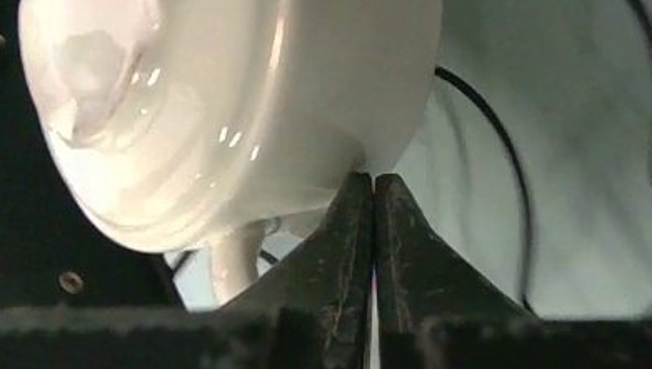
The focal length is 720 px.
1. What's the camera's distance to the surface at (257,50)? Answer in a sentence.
The camera is separated from the surface at (257,50) by 11.6 centimeters.
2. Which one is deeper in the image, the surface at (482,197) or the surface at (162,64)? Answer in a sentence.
Measured from the camera, the farther of the surface at (162,64) and the surface at (482,197) is the surface at (482,197).
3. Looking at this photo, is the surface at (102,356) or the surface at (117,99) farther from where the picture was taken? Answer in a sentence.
Of the surface at (102,356) and the surface at (117,99), the camera is farther from the surface at (117,99).
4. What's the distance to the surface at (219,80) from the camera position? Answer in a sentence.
From the viewpoint of this photo, the surface at (219,80) is 12.0 centimeters away.
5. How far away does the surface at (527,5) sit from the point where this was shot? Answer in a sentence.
In this image, the depth of the surface at (527,5) is roughly 15.5 centimeters.
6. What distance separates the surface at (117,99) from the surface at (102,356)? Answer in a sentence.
The estimated distance from the surface at (102,356) to the surface at (117,99) is 10.3 centimeters.
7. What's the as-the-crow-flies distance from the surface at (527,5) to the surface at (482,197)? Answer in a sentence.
The segment joining the surface at (527,5) and the surface at (482,197) has a length of 4.5 centimeters.
